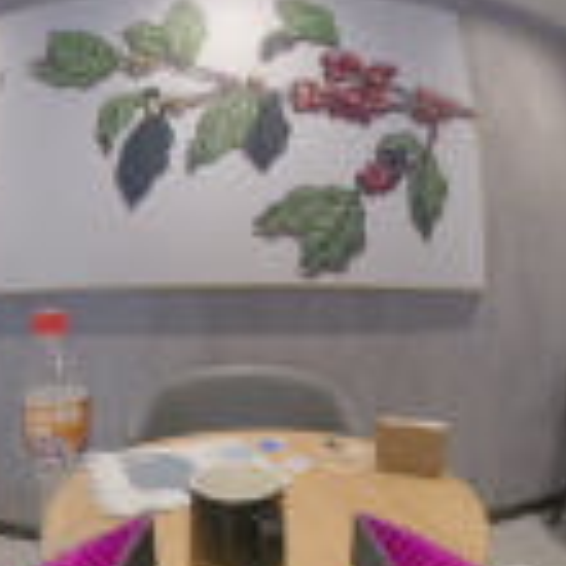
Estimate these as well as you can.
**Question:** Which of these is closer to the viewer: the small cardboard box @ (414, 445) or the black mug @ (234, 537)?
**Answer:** The black mug, by the look of it.

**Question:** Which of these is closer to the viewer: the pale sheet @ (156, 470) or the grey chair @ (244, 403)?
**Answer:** The pale sheet, by the look of it.

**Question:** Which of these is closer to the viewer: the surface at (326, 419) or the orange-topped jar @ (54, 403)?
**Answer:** The orange-topped jar @ (54, 403), by the look of it.

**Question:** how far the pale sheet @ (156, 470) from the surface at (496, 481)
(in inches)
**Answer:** Approximately 66.6 inches.

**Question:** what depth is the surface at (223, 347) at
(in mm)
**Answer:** That's 1529 millimeters.

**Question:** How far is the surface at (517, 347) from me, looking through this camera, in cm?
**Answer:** It's roughly 169.1 centimeters from the lens.

